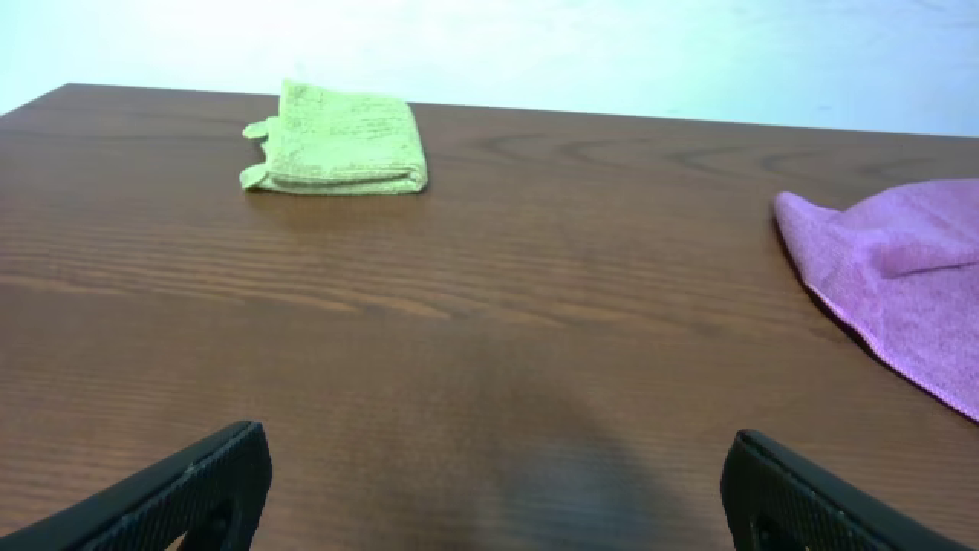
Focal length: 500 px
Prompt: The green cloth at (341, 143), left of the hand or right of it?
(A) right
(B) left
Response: B

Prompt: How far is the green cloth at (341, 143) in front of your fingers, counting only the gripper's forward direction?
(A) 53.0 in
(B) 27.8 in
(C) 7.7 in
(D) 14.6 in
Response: D

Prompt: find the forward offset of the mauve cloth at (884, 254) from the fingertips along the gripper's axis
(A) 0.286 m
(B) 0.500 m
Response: A

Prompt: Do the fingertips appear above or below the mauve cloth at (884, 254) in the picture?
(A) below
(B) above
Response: A

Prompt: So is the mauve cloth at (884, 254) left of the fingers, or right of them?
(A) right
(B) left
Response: A

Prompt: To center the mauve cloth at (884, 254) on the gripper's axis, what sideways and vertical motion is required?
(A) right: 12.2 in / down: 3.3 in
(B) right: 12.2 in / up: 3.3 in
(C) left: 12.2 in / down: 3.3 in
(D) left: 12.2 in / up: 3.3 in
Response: A

